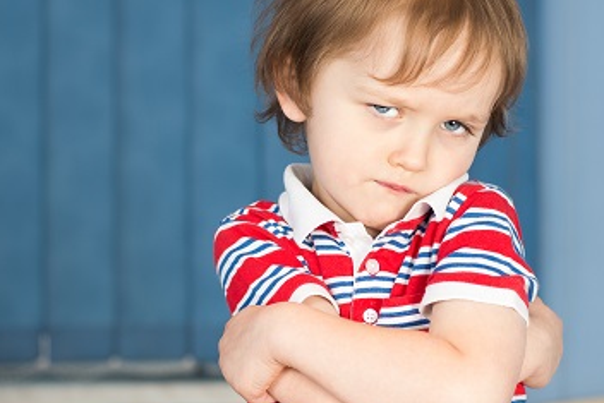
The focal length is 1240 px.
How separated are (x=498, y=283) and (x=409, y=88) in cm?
15

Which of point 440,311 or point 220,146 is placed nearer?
point 440,311

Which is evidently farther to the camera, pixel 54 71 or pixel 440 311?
pixel 54 71

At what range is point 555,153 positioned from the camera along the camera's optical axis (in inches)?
105

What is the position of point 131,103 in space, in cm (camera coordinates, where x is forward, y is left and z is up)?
(249, 34, 20)

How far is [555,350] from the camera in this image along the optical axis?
3.42ft

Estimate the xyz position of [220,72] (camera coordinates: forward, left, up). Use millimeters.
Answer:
(2509, 164, 259)

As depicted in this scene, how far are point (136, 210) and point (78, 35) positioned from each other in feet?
1.20

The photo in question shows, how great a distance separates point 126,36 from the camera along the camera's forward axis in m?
2.49

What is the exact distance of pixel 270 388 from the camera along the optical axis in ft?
2.96

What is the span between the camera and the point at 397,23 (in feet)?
2.98

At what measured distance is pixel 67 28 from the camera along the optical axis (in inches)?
97.5

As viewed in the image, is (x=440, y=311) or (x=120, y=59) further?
(x=120, y=59)

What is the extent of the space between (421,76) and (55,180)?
65.3 inches

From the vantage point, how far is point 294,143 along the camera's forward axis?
1.13m

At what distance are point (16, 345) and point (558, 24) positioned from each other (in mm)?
1323

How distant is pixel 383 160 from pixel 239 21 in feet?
5.31

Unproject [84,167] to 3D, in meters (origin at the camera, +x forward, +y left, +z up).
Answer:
(2.46, 0.43, 0.07)

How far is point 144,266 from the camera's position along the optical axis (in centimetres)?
248

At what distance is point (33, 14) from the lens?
2.47 meters

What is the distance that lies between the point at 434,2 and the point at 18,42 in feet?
5.55
